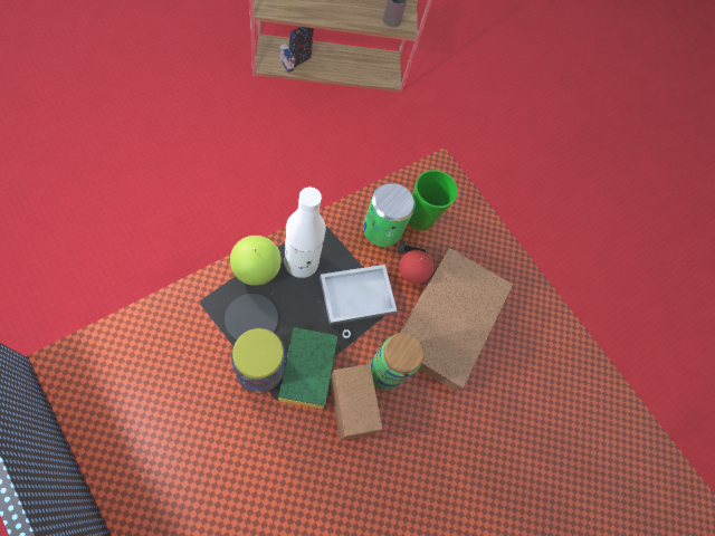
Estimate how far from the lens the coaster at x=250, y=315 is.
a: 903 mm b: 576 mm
a: 903 mm
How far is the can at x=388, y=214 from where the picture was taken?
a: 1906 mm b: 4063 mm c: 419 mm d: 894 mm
d: 894 mm
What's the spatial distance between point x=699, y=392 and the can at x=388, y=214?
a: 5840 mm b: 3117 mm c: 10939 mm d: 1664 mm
d: 1664 mm
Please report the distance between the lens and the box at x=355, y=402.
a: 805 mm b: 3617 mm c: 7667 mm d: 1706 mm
a: 805 mm
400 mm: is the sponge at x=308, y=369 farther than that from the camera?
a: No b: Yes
b: Yes
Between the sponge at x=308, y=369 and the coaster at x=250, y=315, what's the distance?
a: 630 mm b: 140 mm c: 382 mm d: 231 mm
b: 140 mm
